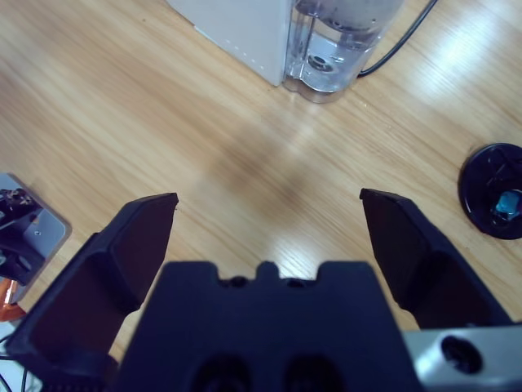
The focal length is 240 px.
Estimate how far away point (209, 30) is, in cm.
27.2
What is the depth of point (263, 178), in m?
0.277
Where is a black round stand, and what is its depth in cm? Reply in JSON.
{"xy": [491, 190], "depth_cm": 26.2}
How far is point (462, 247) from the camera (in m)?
0.273
